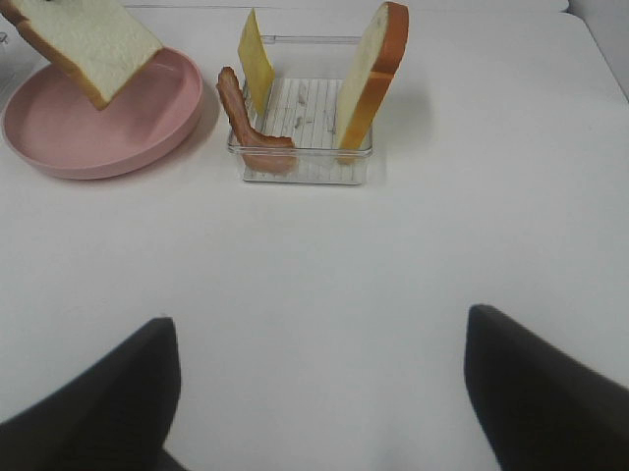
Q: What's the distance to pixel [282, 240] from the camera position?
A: Close to 42.8 centimetres.
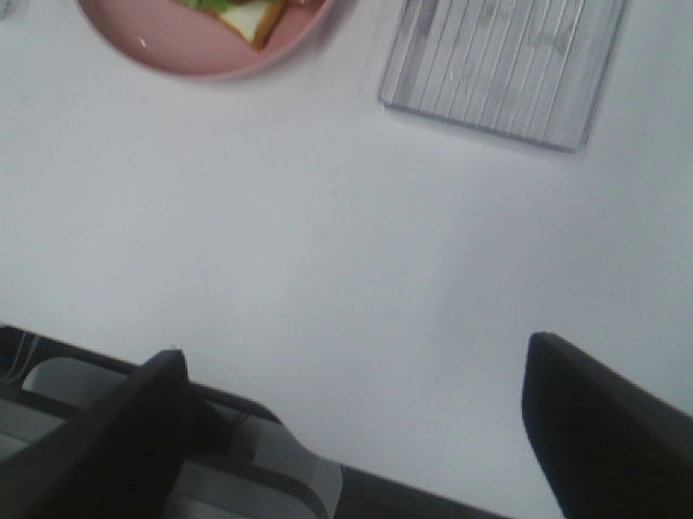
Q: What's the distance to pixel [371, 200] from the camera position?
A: Close to 38.7 centimetres.
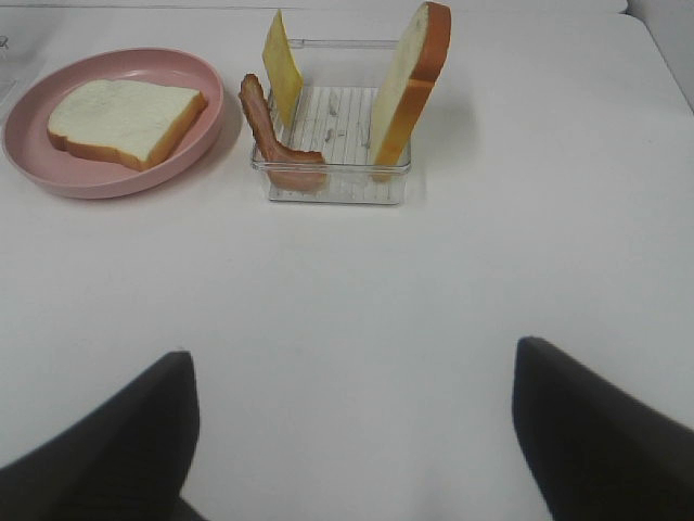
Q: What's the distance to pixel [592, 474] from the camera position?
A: Close to 8.8 centimetres.
